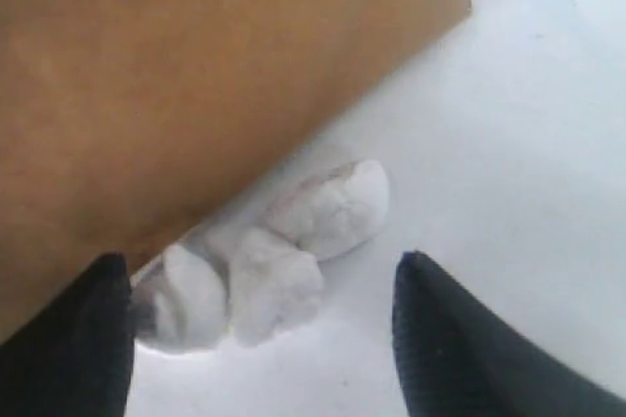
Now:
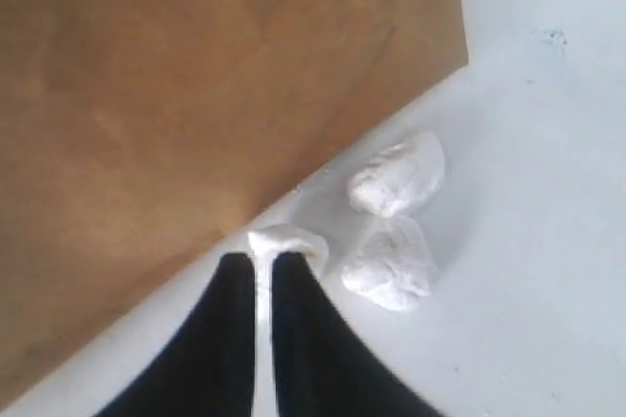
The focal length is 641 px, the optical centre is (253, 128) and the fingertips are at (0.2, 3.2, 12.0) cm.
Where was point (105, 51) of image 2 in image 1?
out of view
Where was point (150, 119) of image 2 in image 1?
[91, 55]
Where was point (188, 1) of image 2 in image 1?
out of view
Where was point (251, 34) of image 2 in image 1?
out of view
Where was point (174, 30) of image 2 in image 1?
out of view
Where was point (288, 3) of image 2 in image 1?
out of view
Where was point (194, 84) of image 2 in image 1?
[149, 6]
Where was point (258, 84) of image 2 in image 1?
[236, 12]
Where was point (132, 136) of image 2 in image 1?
[68, 79]
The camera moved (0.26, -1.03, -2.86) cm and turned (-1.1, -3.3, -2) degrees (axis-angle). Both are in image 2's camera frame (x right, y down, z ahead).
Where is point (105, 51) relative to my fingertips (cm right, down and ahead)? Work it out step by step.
Match in image 1: out of view, so can't triangulate
Estimated depth ≈ 10.0 cm
Right of the camera = (x − centre x) × depth ÷ focal length = (105 − 253) × 10.0 ÷ 641 = -2.3 cm
Down from the camera = (y − centre y) × depth ÷ focal length = (51 − 128) × 10.0 ÷ 641 = -1.2 cm
Offset = (right, down, depth) − fingertips = (-2.3, -1.2, 10.0) − (0.2, 3.2, 12.0) = (-2.5, -4.4, -2.0) cm
Between the fingers? no
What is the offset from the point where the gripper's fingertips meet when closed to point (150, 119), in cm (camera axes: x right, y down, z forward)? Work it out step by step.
Match in image 1: (91, 55)
Lens distortion: small
Corrected for the turn = (91, 55) rotated by (1.1, 3.3, 2) degrees = (132, 39)
Disparity in y = 39 − 119 = -80 px
Pixels from centre = 39 − 128 = -89 px
Depth = (focal length × move down − pixels from centre × move ahead) ÷ disparity = (641 × (-1.03) − (-89) × (-2.86)) ÷ (-80) = (-660.23 − 254.54) ÷ (-80) = -914.77 ÷ (-80) = 11.4 cm
Right of the camera = (x − centre x) × depth ÷ focal length = (150 − 253) × 11.4 ÷ 641 = -1.8 cm
Down from the camera = (y − centre y) × depth ÷ focal length = (119 − 128) × 11.4 ÷ 641 = -0.2 cm
Offset = (right, down, depth) − fingertips = (-1.8, -0.2, 11.4) − (0.2, 3.2, 12.0) = (-2.0, -3.4, -0.6) cm
Between the fingers? no
